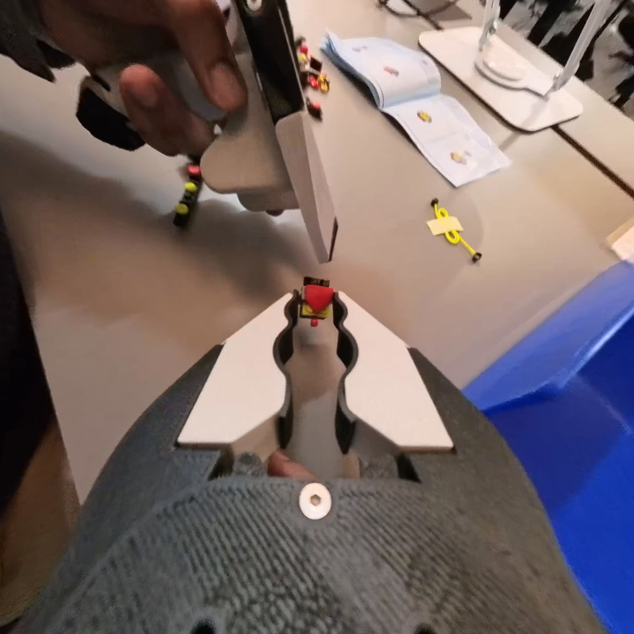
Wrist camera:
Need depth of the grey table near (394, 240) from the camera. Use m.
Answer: Depth: 0.233 m.
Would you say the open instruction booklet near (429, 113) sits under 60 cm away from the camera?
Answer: Yes.
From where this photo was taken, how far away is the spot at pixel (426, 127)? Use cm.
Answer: 29.9 cm from the camera.
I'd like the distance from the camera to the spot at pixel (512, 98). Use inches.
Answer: Somewhere near 14.3 in.
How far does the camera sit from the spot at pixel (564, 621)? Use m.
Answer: Close to 0.038 m.
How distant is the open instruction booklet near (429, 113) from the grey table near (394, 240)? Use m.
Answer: They're about 0.196 m apart.
